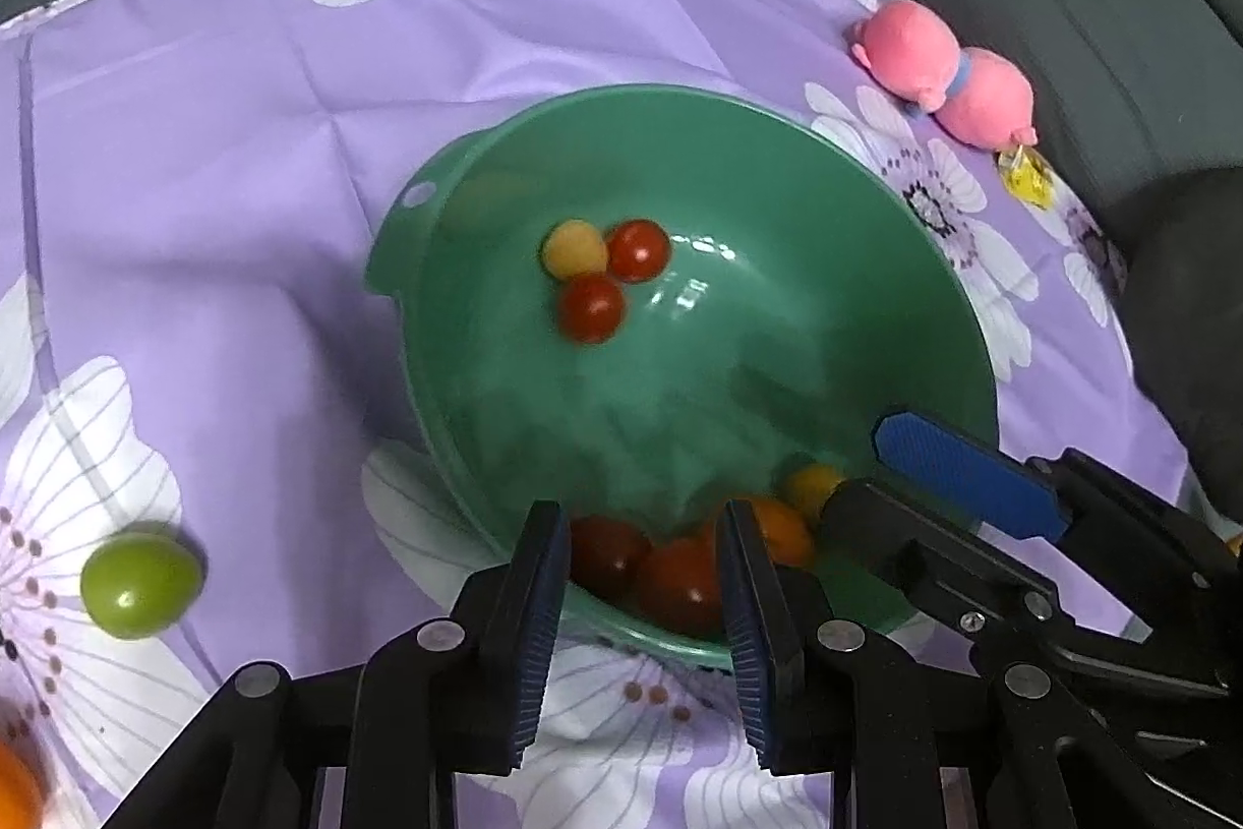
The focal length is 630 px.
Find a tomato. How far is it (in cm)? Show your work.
Pixel: (641, 249)
Endpoints: (639, 219), (639, 282)
Span in the image = 282 − 219 = 63 px
Actual span ≈ 2.7 cm
Depth = focal length × actual span ÷ span in the image = 630 × 2.7 ÷ 63 = 27.0 cm
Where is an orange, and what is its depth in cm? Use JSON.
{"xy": [787, 538], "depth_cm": 20.3}
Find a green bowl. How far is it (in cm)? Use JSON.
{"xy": [805, 308], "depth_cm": 28.3}
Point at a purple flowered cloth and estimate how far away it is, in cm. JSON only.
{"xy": [155, 184], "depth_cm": 21.0}
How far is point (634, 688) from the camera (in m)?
0.173
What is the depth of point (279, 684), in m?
0.064
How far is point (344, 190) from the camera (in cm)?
23.6
